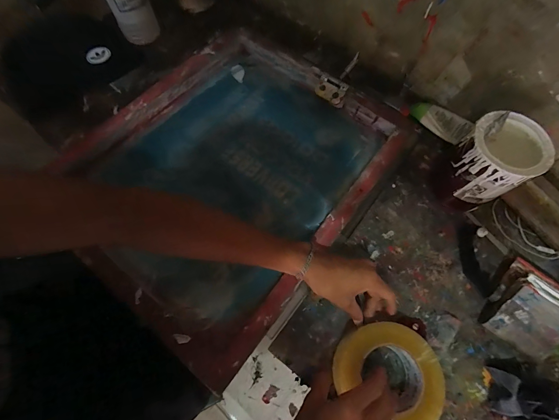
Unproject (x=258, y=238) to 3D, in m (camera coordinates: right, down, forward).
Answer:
(-0.027, 0.036, 0.351)

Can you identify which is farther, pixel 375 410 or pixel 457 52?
pixel 457 52

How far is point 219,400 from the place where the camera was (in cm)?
90.8

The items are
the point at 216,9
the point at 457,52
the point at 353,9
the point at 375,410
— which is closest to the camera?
the point at 375,410

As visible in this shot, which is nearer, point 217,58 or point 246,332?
point 246,332

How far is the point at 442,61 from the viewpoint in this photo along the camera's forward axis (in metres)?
0.523

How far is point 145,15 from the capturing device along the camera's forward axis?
591 millimetres

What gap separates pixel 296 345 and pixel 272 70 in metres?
0.555

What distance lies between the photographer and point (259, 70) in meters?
0.623

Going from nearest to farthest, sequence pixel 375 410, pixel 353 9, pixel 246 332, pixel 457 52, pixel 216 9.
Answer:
pixel 375 410 → pixel 246 332 → pixel 457 52 → pixel 353 9 → pixel 216 9

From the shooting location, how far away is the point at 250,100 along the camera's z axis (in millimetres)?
592

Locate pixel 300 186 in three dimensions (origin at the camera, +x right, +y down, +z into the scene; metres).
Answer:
(0.040, -0.043, 0.513)

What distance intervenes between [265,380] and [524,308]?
1.275ft

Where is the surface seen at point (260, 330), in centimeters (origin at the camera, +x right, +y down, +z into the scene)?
(-2.6, 16.9, 38.6)

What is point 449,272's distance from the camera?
46.1 centimetres

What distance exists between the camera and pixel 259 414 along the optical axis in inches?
15.12

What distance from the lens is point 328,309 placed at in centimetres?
43.6

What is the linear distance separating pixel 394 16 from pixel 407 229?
0.404 metres

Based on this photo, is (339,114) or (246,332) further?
(339,114)

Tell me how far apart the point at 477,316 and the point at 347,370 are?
0.785ft

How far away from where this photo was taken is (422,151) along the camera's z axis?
55.3cm

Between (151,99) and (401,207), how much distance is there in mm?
517

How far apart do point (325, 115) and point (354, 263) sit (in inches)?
13.49
